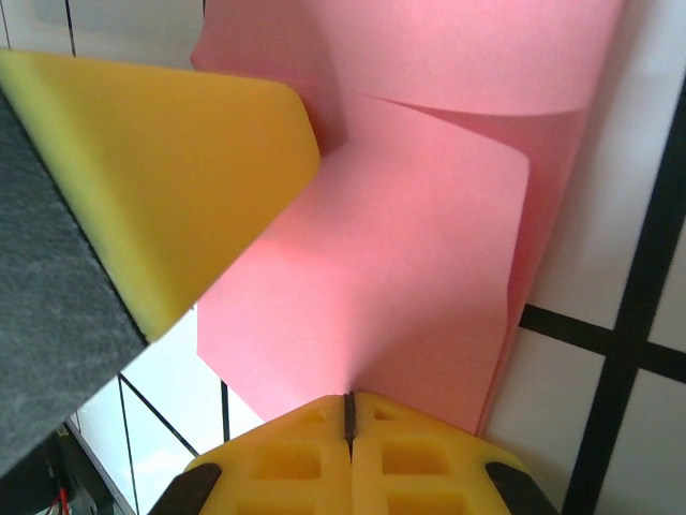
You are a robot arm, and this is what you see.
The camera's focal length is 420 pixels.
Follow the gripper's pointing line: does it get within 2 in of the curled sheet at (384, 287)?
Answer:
yes
